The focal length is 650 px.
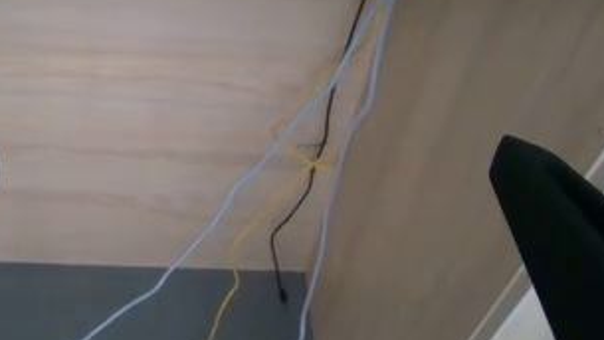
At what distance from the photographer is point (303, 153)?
1.07 meters

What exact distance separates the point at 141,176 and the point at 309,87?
32.2 cm

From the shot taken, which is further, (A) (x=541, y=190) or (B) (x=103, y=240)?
(B) (x=103, y=240)

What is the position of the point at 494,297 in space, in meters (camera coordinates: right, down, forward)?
(0.170, 0.117, 0.629)

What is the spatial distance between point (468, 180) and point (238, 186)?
20.07 inches

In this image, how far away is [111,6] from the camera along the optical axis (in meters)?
0.87

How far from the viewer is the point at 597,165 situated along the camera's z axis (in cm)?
50.5

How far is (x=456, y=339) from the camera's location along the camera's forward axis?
0.69 metres

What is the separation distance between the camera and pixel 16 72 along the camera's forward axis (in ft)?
3.00

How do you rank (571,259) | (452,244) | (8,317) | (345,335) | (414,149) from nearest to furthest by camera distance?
(571,259)
(452,244)
(414,149)
(345,335)
(8,317)

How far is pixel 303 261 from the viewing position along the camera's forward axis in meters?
1.27

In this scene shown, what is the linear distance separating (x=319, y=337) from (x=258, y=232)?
0.21 meters

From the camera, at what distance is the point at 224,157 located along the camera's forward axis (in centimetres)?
108.2

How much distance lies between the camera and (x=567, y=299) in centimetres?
11.2

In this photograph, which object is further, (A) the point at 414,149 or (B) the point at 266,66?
(B) the point at 266,66

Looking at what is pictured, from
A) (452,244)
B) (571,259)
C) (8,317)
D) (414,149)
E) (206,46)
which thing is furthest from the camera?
(8,317)

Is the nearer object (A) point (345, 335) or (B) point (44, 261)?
(A) point (345, 335)

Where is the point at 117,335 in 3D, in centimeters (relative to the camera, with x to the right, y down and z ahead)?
(-33.3, 30.3, 117.0)

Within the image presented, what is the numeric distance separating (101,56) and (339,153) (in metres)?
0.40

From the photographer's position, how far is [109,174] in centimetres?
108.0

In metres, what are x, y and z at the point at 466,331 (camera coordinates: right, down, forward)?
(0.158, 0.159, 0.676)

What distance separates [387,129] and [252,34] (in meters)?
0.23

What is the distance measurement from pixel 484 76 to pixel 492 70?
1.3 centimetres
